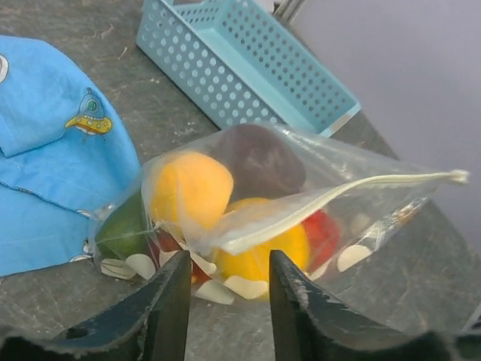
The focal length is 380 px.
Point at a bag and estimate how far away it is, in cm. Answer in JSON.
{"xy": [251, 190], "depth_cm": 28.5}
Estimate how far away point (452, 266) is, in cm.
62.3
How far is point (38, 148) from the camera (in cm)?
34.3
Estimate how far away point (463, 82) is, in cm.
68.1
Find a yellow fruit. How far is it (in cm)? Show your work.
Pixel: (191, 183)
Opposite edges: (151, 184), (231, 193)
Span in pixels = sqrt((231 - 151)^2 + (193 - 184)^2) = 81 px
Real span: about 5.4 cm
Depth = focal length * real span / span in pixels = 380 * 5.4 / 81 = 25.3 cm
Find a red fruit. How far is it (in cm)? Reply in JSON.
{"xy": [323, 231], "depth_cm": 28.0}
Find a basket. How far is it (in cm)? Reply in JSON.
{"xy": [263, 66], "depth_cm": 63.4}
